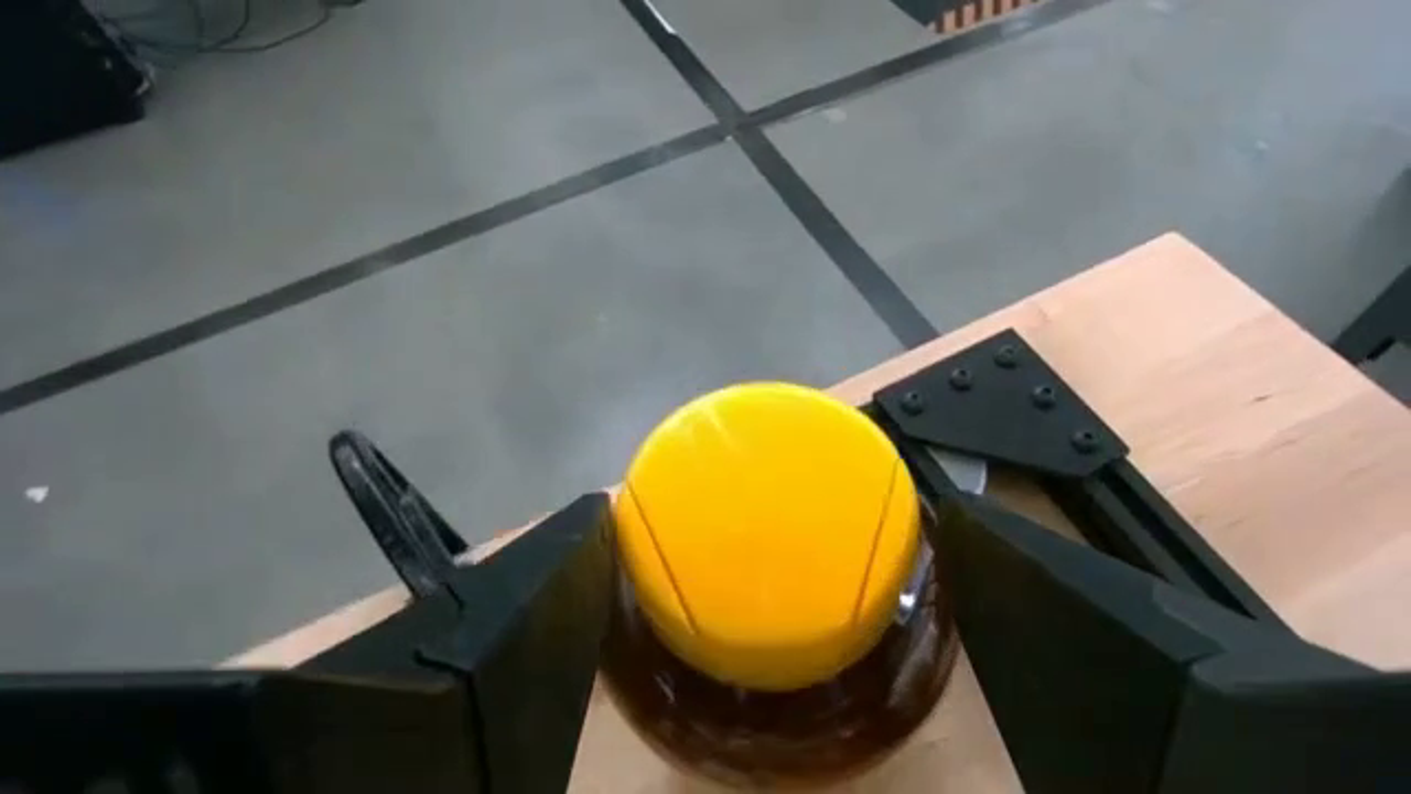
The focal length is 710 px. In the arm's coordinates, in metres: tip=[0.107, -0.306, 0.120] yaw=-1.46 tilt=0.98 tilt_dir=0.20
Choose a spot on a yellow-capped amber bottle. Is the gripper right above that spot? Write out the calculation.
Yellow-capped amber bottle: at (768, 578)
Going straight down, the gripper lands at: (788, 520)
Gap right in the picture ≈ -0.003 m
Gap up in the picture ≈ -0.012 m
Picture right, in the arm's axes = (cos(yaw), sin(yaw)) = (cos(-1.46), sin(-1.46)) = (0.111, -0.994)
Picture up, in the arm's axes = (-sin(yaw), cos(yaw)) = (0.994, 0.111)
Move = gap right · picture right + gap up · picture up = -0.003 · (0.111, -0.994) + (-0.012) · (0.994, 0.111) = (-0.012, 0.002) m
New position = tip + move = (0.107, -0.306) + (-0.012, 0.002) = (0.095, -0.304) m
Length of the move = √((-0.012)² + 0.002²) = 0.012 m
Lined up (within 0.02 m)? 0.012 < 0.02, so yes
